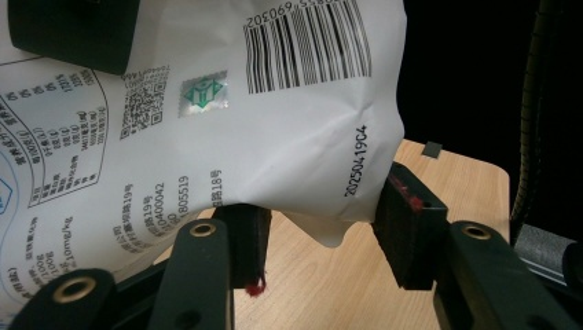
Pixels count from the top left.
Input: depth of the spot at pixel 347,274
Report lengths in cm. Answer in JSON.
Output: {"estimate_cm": 22.9}
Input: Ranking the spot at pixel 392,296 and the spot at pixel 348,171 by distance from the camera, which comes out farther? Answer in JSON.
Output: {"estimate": "spot at pixel 392,296"}
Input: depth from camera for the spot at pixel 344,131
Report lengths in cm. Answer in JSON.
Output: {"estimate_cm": 6.5}
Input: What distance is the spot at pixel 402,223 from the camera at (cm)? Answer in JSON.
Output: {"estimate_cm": 7.4}
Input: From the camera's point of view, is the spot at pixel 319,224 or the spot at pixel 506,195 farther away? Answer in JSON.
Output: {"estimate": "spot at pixel 506,195"}
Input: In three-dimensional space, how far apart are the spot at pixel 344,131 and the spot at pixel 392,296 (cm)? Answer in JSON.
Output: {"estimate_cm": 19.2}
